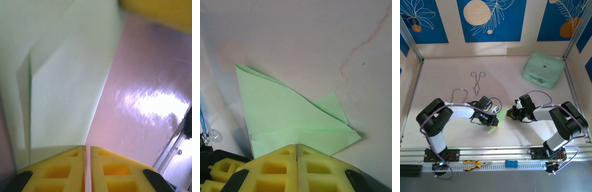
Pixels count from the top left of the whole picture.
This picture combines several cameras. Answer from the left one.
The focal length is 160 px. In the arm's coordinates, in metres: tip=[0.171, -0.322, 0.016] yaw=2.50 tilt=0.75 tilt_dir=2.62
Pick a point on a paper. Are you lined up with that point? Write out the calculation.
Paper: at (60, 79)
Spot straight below the gripper: (85, 152)
Offset right in the image ≈ -0.014 m
Offset up in the image ≈ 0.048 m
Image right, in the arm's axes = (cos(yaw), sin(yaw)) = (cos(2.50), sin(2.50)) = (-0.801, 0.598)
Image up, in the arm's axes = (-sin(yaw), cos(yaw)) = (-0.598, -0.801)
Move = offset right × image right + offset up × image up = -0.014 × (-0.801, 0.598) + 0.048 × (-0.598, -0.801) = (-0.017, -0.047) m
Target = tip + move = (0.171, -0.322) + (-0.017, -0.047) = (0.154, -0.369) m
Distance to move = √((-0.017)² + (-0.047)²) = 0.050 m
Lined up (within 0.02 m)? 0.050 ≥ 0.02, so no
